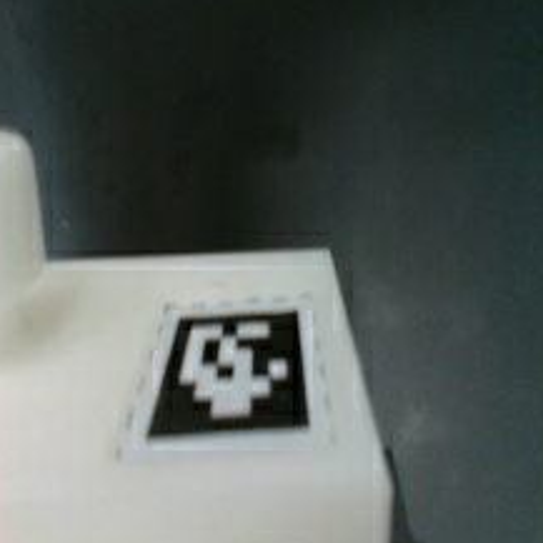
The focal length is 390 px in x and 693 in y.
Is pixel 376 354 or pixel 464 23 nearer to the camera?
pixel 464 23

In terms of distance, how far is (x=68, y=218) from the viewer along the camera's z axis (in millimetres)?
132

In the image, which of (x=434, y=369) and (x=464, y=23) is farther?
(x=434, y=369)

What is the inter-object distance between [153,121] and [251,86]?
3.2cm

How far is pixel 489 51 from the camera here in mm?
121

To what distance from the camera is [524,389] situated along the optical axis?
0.468 ft

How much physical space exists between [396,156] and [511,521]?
0.097 metres

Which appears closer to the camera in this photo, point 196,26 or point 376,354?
point 196,26

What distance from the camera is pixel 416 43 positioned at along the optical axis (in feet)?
0.395

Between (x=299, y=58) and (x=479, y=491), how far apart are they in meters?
0.114

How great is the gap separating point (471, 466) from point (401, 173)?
0.233 ft

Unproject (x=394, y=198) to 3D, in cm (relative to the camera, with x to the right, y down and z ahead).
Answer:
(4.0, -1.3, 13.0)

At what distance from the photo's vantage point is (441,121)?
4.91 inches

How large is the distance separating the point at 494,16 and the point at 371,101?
0.039 metres

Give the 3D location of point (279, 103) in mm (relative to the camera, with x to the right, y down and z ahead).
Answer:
(2, -30, 124)

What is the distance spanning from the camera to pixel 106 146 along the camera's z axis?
127 millimetres

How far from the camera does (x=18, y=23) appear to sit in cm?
12.0

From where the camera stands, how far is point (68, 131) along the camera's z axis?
4.97 inches

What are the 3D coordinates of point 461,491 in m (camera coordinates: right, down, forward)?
(0.073, 0.047, 0.151)

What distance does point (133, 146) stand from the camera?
0.417 feet

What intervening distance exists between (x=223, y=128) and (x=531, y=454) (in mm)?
132
